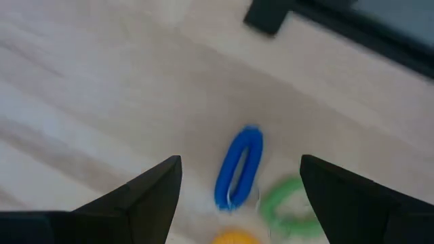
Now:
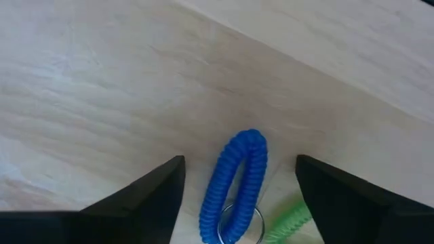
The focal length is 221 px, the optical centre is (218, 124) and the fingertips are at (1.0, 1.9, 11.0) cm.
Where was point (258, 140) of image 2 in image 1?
[257, 135]
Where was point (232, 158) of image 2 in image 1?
[238, 147]
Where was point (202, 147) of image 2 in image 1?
[215, 137]
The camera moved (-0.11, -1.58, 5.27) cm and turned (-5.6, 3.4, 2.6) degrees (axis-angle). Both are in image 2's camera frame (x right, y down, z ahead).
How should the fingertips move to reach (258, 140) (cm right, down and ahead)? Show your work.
Match in image 1: (257, 135)
Lens distortion: small
With the camera's turn undone = (257, 135) rotated by (5.6, -3.4, -2.6) degrees = (244, 112)
Disparity in y = 112 - 140 = -28 px
Pixels from centre = 112 - 124 = -12 px
Depth = (focal length · move down - pixels from centre · move ahead) / disparity = (221 · (-1.58) - (-12) · 5.27) / (-28) = (-349.18 - (-63.24)) / (-28) = -285.94 / (-28) = 10.2 cm
Right of the camera = (x - centre x) · depth / focal length = (258 - 218) · 10.2 / 221 = 1.8 cm
Down from the camera = (y - centre y) · depth / focal length = (140 - 124) · 10.2 / 221 = 0.7 cm
From the fingertips = (right, down, depth) - fingertips = (1.8, 0.7, 10.2) - (1.0, 1.9, 11.0) = (0.8, -1.2, -0.8) cm
Would closing now pinch that exact spot? maybe
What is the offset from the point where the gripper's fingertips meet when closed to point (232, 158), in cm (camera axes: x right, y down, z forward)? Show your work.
Match in image 1: (238, 147)
Lens distortion: small
With the camera's turn undone = (238, 147) rotated by (5.6, -3.4, -2.6) degrees = (225, 125)
Disparity in y = 125 - 158 = -33 px
Pixels from centre = 125 - 124 = 1 px
Depth = (focal length · move down - pixels from centre · move ahead) / disparity = (221 · (-1.58) - 1 · 5.27) / (-33) = (-349.18 - 5.27) / (-33) = -354.45 / (-33) = 10.7 cm
Right of the camera = (x - centre x) · depth / focal length = (232 - 218) · 10.7 / 221 = 0.7 cm
Down from the camera = (y - centre y) · depth / focal length = (158 - 124) · 10.7 / 221 = 1.6 cm
From the fingertips = (right, down, depth) - fingertips = (0.7, 1.6, 10.7) - (1.0, 1.9, 11.0) = (-0.3, -0.3, -0.3) cm
Would closing now pinch that exact spot? yes
